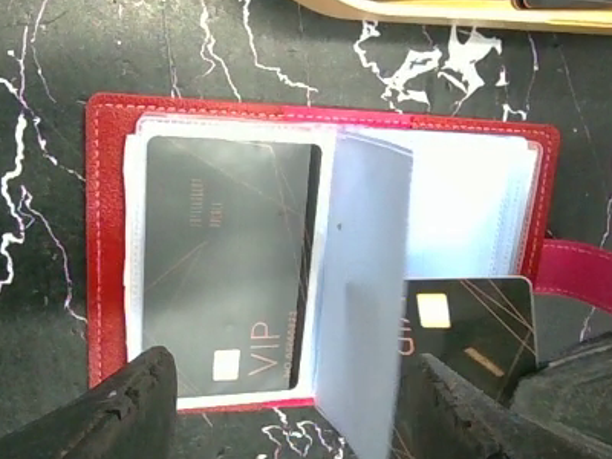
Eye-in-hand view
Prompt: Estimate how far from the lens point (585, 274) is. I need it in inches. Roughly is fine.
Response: 9 inches

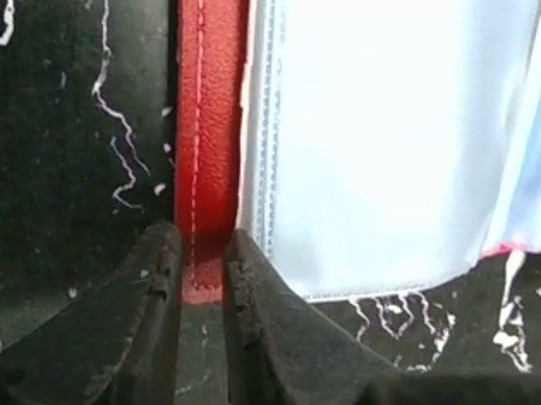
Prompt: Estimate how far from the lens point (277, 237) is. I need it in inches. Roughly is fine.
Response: 6 inches

